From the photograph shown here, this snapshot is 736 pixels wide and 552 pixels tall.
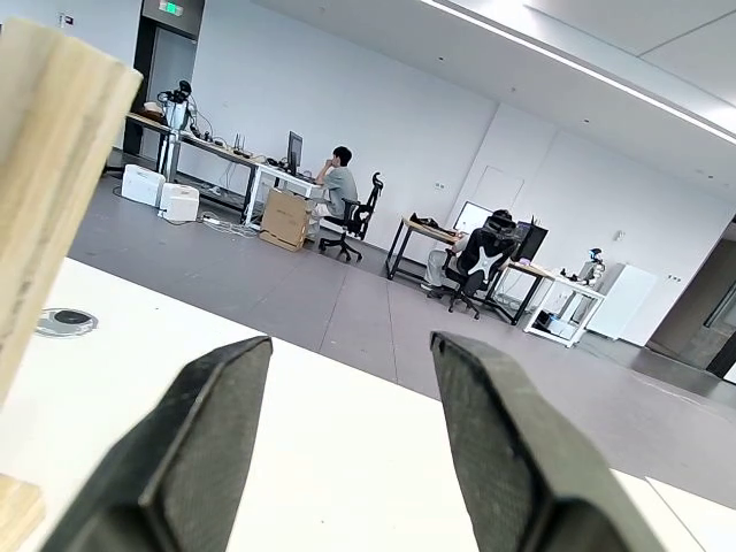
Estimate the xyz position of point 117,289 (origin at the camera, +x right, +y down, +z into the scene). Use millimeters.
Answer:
(-299, -18, 426)

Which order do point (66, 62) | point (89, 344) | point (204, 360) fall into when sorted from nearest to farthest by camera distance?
1. point (204, 360)
2. point (66, 62)
3. point (89, 344)

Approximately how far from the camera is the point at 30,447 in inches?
9.06

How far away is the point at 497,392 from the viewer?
65mm

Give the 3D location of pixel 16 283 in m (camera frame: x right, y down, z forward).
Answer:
(-0.126, -0.007, 0.125)

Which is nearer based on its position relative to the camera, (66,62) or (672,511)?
(66,62)

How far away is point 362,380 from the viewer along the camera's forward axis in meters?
0.426

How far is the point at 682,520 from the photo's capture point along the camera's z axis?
0.387m

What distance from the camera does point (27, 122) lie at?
107mm

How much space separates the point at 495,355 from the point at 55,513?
0.269 metres

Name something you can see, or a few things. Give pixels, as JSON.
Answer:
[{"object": "cardboard box", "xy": [283, 216]}]

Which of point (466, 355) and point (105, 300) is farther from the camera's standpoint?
point (105, 300)

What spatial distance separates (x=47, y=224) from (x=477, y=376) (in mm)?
154

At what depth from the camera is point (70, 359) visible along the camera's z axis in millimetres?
311

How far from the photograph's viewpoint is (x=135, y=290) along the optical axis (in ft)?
1.429

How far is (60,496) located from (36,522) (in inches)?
1.04

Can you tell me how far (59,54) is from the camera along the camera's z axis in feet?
0.342
